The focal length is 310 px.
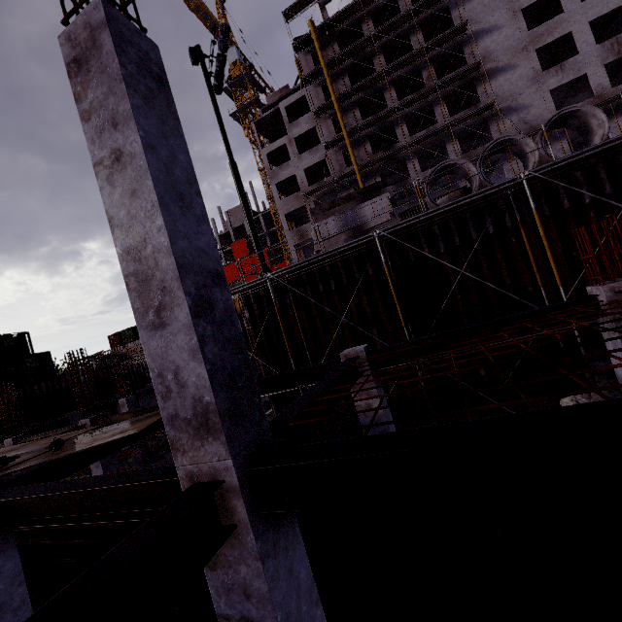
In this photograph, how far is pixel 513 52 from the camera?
94.8 feet

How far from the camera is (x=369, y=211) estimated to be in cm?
1441

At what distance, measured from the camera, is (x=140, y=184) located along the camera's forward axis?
2584 mm

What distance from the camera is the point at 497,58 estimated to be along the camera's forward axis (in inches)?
1156

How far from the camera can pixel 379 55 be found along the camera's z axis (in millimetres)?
33156

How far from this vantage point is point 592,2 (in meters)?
26.7

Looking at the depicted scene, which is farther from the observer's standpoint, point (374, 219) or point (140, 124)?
point (374, 219)

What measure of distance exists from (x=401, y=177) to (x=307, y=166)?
12100 millimetres

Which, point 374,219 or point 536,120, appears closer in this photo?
point 374,219

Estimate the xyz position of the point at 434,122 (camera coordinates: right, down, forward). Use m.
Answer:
(14.42, -21.88, 36.19)

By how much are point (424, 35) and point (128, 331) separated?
5264cm

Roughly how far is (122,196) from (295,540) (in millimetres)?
3420

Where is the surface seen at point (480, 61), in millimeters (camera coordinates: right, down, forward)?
(15482, -22757, 28391)

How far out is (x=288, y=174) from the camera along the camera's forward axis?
3781cm

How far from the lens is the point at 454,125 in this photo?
3055 cm

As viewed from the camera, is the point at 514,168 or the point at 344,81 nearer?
the point at 514,168

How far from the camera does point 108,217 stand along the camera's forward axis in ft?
9.01

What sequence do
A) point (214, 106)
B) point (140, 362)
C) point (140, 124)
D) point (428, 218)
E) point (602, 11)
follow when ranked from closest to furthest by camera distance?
point (140, 124) < point (428, 218) < point (214, 106) < point (602, 11) < point (140, 362)

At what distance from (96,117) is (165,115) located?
0.57m

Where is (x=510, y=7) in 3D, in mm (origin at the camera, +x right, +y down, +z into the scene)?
(18453, -28061, 28734)

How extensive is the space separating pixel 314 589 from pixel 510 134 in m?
12.6

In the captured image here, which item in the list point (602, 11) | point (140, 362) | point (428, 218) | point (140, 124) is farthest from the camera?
point (140, 362)

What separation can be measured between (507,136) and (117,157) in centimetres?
1168
